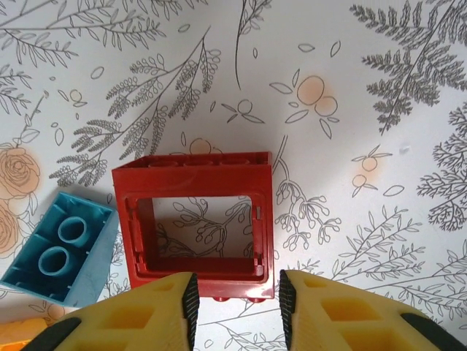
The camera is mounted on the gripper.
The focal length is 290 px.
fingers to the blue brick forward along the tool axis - 4 centimetres
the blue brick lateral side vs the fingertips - left
